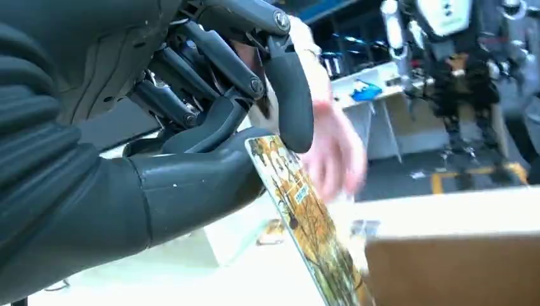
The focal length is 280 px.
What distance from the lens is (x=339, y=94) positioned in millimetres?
2688

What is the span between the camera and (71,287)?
0.56 meters

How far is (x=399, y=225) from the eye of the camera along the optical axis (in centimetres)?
41.8
